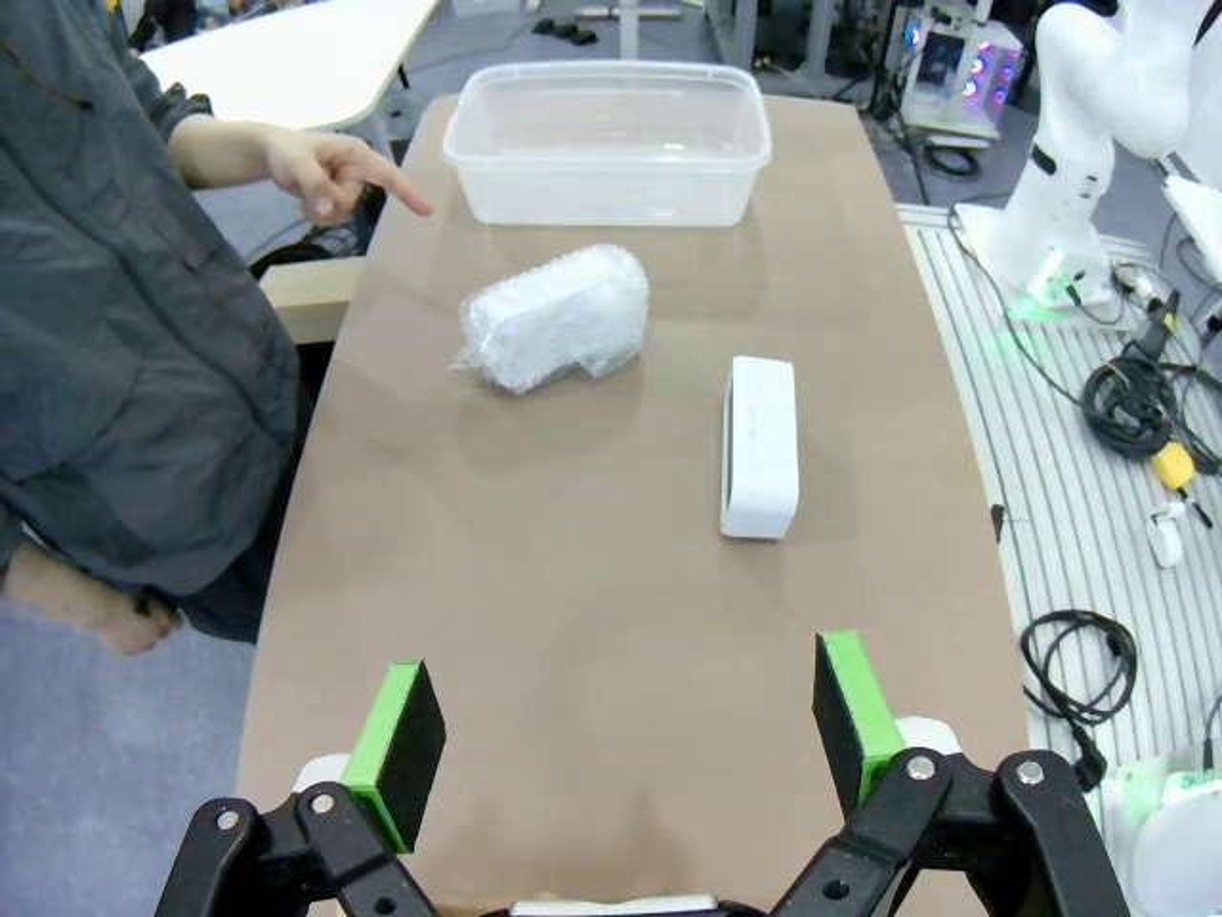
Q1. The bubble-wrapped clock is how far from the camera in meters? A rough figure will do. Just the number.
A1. 0.55

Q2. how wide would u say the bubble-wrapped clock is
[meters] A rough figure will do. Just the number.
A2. 0.09

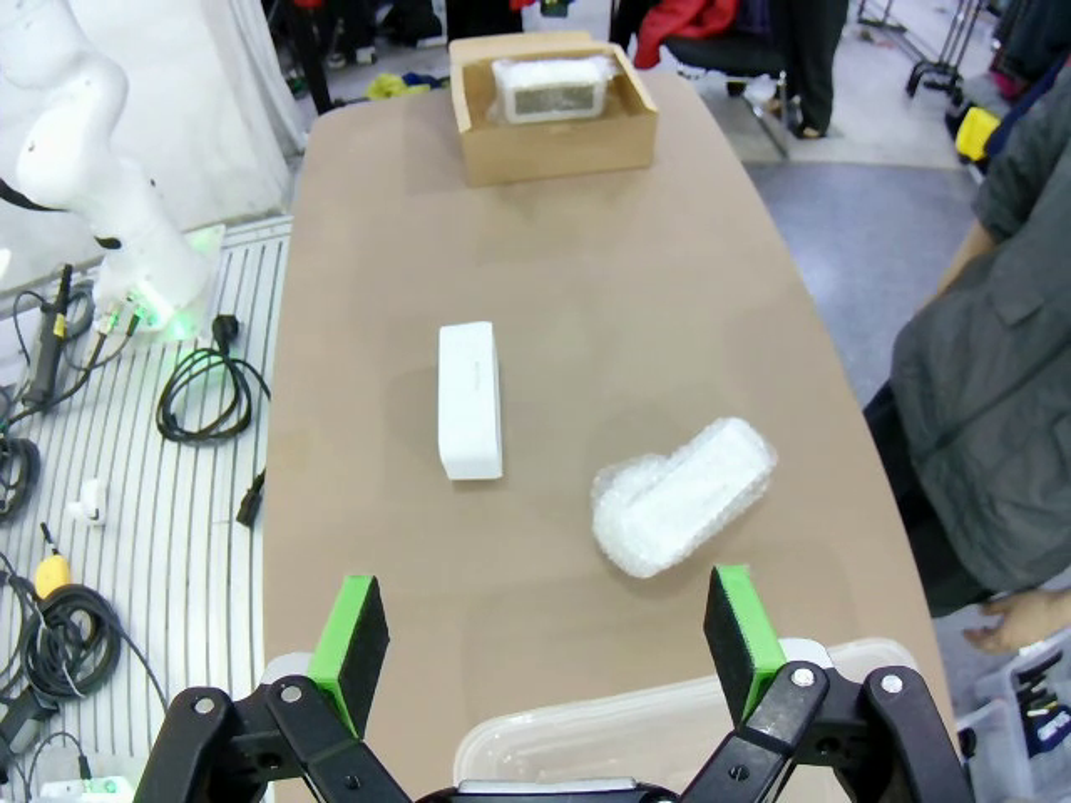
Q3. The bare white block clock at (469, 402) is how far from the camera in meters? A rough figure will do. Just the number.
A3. 0.50

